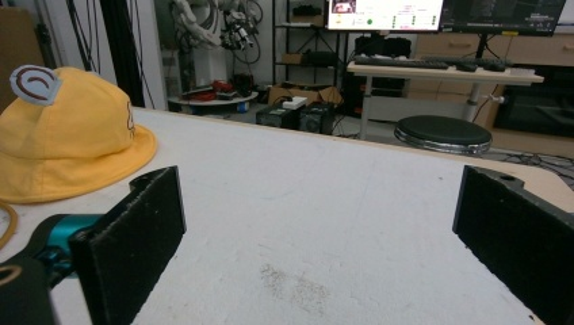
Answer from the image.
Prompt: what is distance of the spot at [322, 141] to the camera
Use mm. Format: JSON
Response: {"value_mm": 460}

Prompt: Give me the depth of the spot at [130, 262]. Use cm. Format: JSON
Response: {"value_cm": 6}

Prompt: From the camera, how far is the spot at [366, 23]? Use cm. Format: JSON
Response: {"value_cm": 161}

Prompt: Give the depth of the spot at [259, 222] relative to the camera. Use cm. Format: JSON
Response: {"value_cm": 27}

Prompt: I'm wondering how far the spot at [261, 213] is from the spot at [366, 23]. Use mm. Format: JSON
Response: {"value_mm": 1624}

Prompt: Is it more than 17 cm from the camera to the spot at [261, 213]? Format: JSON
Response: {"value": true}

